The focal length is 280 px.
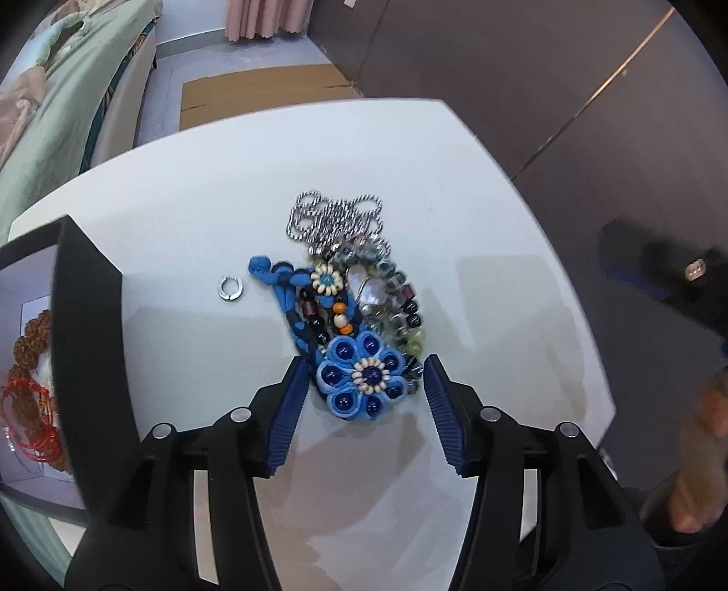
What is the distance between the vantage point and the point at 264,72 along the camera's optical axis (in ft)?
2.812

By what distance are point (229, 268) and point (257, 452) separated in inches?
3.83

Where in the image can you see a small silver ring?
(231, 289)

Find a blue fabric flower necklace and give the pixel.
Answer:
[362, 380]

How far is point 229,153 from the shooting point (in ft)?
0.511

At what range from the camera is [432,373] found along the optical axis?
106 millimetres

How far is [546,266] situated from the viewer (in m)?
0.196

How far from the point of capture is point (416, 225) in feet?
0.570

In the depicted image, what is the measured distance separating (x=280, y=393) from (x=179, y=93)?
124.9 centimetres

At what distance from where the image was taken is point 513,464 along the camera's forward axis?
0.054 m

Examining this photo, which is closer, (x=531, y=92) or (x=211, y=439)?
(x=211, y=439)

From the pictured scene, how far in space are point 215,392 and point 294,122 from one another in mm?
188

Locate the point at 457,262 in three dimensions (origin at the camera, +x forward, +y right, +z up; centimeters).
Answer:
(17.3, 6.0, 1.9)

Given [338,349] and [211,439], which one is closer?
[211,439]

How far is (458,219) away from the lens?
0.186 meters

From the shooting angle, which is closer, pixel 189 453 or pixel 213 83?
pixel 189 453

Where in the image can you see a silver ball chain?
[335,218]

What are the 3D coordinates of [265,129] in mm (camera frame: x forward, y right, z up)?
(170, -72, 118)

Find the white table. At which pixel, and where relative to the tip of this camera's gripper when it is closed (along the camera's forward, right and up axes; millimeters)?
(182, 218), offset (3, -104, 77)

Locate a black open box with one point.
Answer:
[87,341]

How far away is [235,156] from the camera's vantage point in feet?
0.513

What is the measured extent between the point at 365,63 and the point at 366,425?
1.166 m
